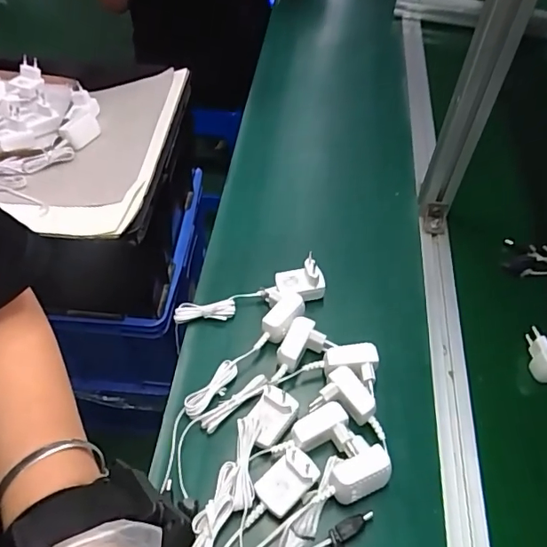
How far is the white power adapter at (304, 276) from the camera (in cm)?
62.3
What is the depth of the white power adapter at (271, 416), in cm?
51.0
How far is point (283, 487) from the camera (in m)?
0.454
